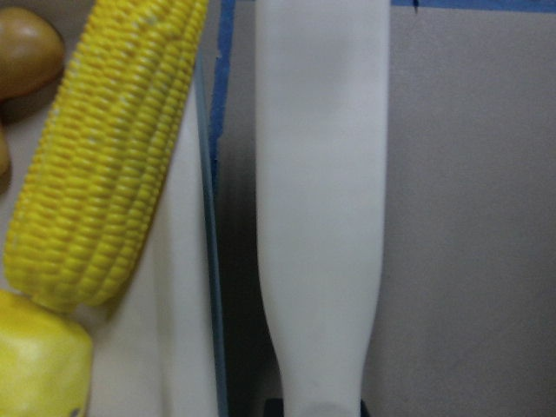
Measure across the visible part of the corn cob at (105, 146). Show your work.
Real span ≈ 5.1 cm
Edge pixels: (44, 126), (167, 167)
Span in the image = √((167 - 44)² + (167 - 126)²) = 130 px
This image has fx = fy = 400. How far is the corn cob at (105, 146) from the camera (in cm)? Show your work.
Distance from the camera = focal length · real span / span in the image = 400 · 5.1 / 130 = 15.7 cm
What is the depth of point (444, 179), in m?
0.258
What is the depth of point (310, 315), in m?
0.120
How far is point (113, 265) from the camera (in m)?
0.164
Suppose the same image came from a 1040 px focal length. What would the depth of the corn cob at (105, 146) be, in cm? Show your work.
Distance from the camera = focal length · real span / span in the image = 1040 · 5.1 / 130 = 40.8 cm
